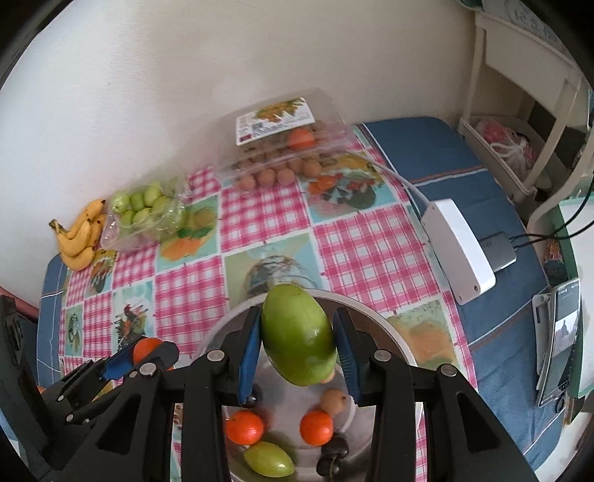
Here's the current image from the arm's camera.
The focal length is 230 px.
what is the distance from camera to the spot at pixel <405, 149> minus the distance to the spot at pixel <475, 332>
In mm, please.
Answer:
~128 mm
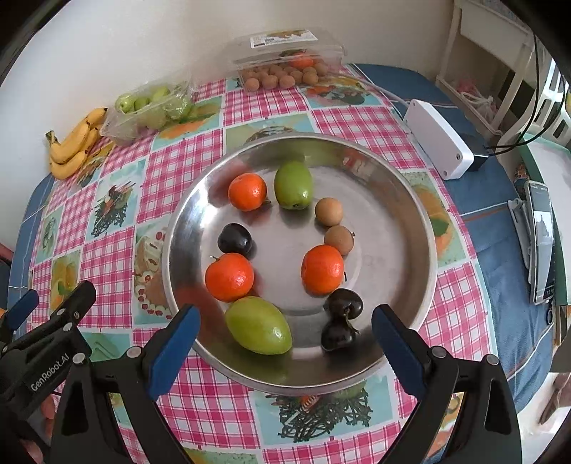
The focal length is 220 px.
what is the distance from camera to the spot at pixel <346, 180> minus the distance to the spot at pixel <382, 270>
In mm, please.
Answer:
~32 mm
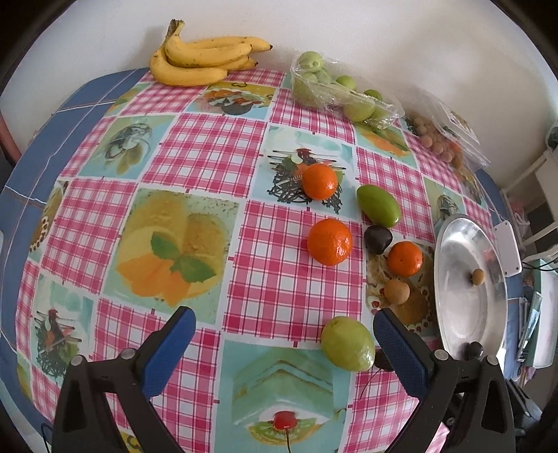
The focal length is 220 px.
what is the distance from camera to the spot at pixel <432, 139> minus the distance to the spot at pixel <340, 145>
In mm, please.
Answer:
~58 mm
